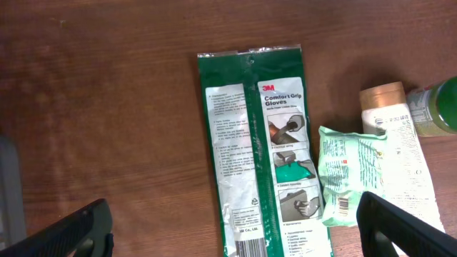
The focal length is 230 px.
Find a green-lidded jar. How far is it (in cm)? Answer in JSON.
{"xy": [432, 102], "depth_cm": 26.4}
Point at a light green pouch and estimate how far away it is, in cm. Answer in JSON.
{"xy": [353, 161], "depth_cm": 27.4}
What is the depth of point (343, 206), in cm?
27.7
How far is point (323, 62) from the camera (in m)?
0.325
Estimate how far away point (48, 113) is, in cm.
30.6
